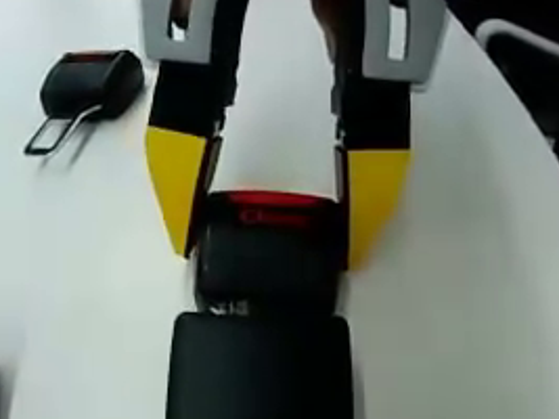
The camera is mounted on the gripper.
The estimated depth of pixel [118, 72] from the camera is 0.227 metres.
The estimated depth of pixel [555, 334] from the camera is 0.154 metres.
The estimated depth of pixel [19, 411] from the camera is 0.121 metres.
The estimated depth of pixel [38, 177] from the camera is 0.201 metres.
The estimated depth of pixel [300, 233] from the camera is 0.149 metres.
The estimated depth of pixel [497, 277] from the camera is 0.172 metres.
